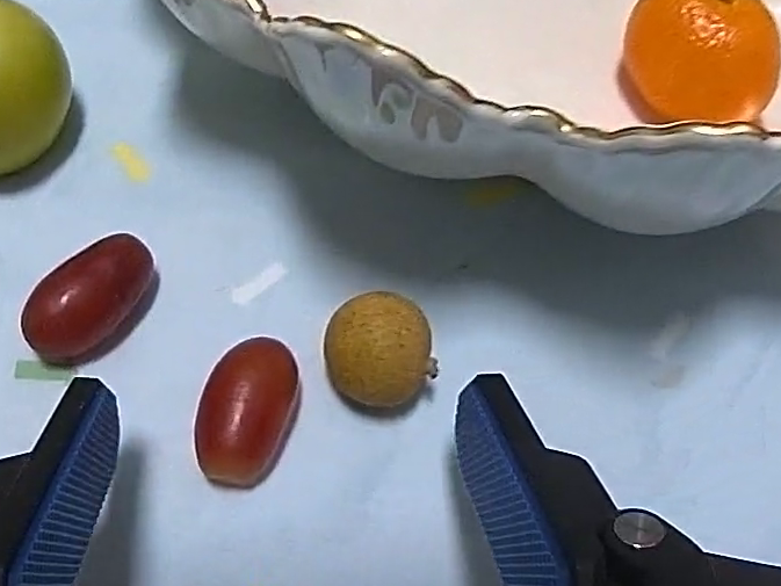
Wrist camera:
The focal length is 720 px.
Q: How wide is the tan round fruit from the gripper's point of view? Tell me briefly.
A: That'd be about 2.1cm.
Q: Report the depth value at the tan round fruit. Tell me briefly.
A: About 13.4cm.
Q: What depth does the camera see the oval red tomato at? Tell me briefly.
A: 12.8cm.
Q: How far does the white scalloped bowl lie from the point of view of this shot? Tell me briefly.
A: It's 10.5cm away.
